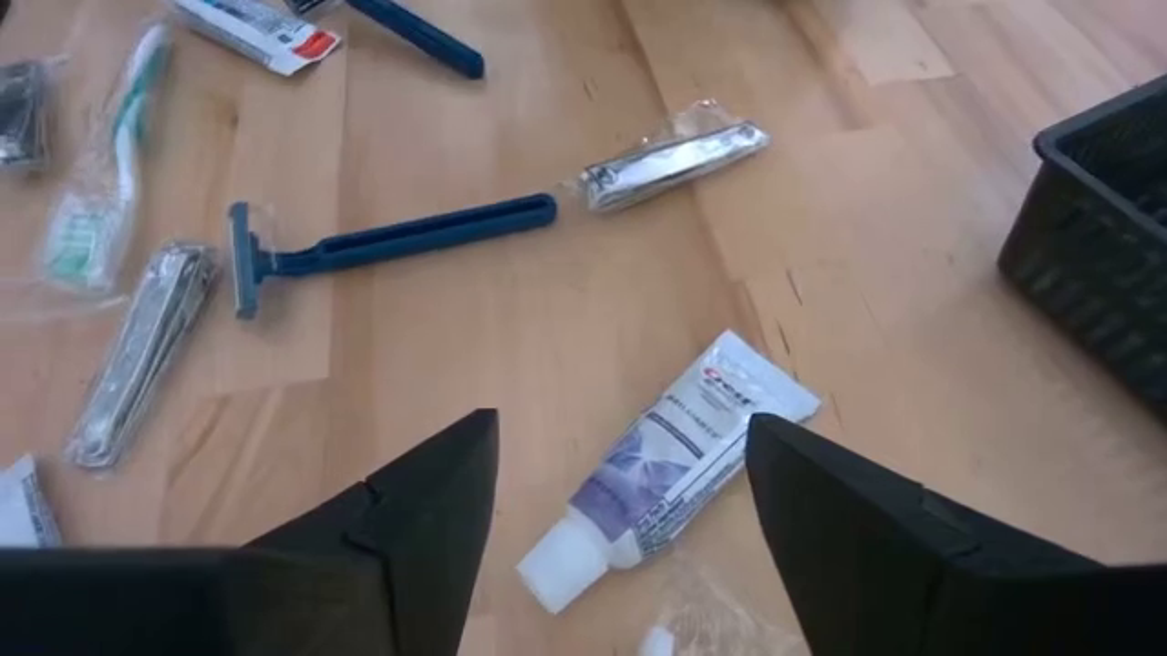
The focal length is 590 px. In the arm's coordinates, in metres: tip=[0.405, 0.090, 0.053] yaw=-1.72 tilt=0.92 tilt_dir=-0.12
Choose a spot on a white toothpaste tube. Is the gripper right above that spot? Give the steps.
White toothpaste tube: pixel (666, 463)
Spot straight below the gripper: (627, 502)
Gap right in the image ≈ 0.010 m
Gap up in the image ≈ 0.012 m
Image right, in the arm's axes = (cos(yaw), sin(yaw)) = (cos(-1.72), sin(-1.72)) = (-0.149, -0.989)
Image up, in the arm's axes = (-sin(yaw), cos(yaw)) = (0.989, -0.149)
Move = gap right × image right + gap up × image up = 0.010 × (-0.149, -0.989) + 0.012 × (0.989, -0.149) = (0.010, -0.012) m
Target = tip + move = (0.405, 0.090) + (0.010, -0.012) = (0.415, 0.078) m
Length of the move = √(0.010² + (-0.012)²) = 0.016 m
Lined up (within 0.02 m)? 0.016 < 0.02, so yes
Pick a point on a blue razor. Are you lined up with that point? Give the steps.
Blue razor: pixel (382, 237)
Spot straight below the gripper: (627, 502)
Gap right in the image ≈ -0.084 m
Gap up in the image ≈ 0.099 m
Image right, in the arm's axes = (cos(yaw), sin(yaw)) = (cos(-1.72), sin(-1.72)) = (-0.149, -0.989)
Image up, in the arm's axes = (-sin(yaw), cos(yaw)) = (0.989, -0.149)
Move = gap right × image right + gap up × image up = -0.084 × (-0.149, -0.989) + 0.099 × (0.989, -0.149) = (0.110, 0.068) m
Target = tip + move = (0.405, 0.090) + (0.110, 0.068) = (0.515, 0.158) m
Length of the move = √(0.110² + 0.068²) = 0.129 m
Lined up (within 0.02 m)? 0.129 ≥ 0.02, so no
